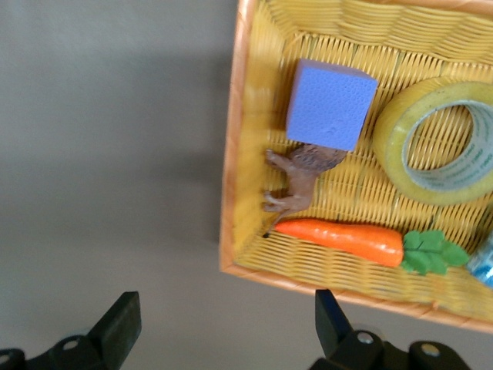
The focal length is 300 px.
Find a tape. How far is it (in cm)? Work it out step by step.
Location: (463, 180)
Opposite edges: (432, 79), (432, 203)
Size in pixels = 203 - 79 = 124 px
Actual size: about 11.3 cm
Depth = focal length * actual size / size in pixels = 300 * 11.3 / 124 = 27.3 cm
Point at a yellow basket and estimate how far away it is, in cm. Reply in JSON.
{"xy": [404, 42], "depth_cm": 24.8}
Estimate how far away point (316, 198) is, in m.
0.335
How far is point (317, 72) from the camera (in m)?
0.231
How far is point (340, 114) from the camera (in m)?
0.240
